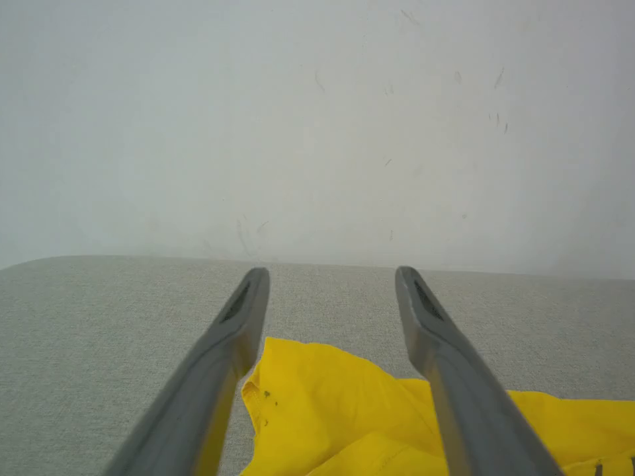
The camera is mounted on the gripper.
Looking at the point at 313,34 and the garment at 319,402, the one further back is the point at 313,34.
Of the point at 349,450 and the point at 544,376, the one sitting further away is the point at 544,376.
A straight line from the garment at 319,402 to the point at 587,300 would be 40.5 cm long.
Measured from the camera, the point at 587,300 is 40.0 cm away.
Measured in 3D, the distance from the point at 313,34 to the point at 349,450 is 47.9 cm.
Looking through the camera, the point at 254,402 is about 23.2 cm away.
